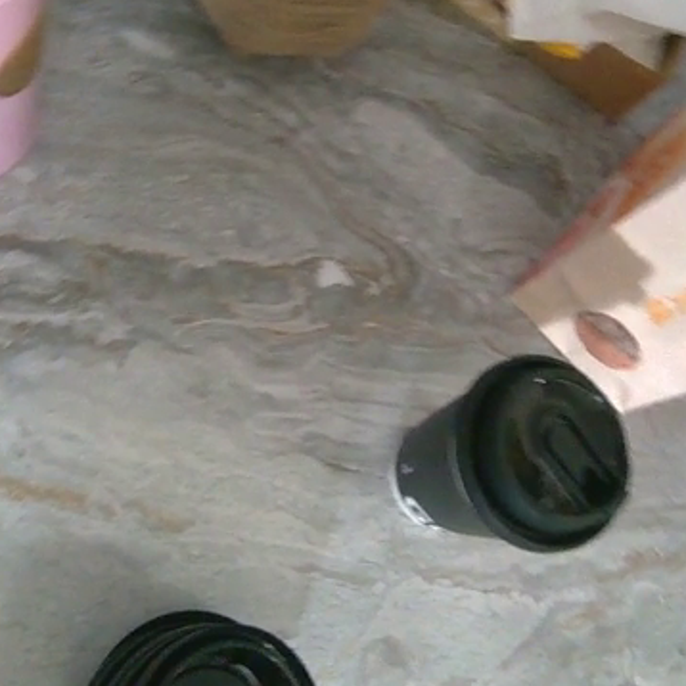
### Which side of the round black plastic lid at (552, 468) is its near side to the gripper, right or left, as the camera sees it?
Left

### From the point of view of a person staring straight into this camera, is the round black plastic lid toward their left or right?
Left

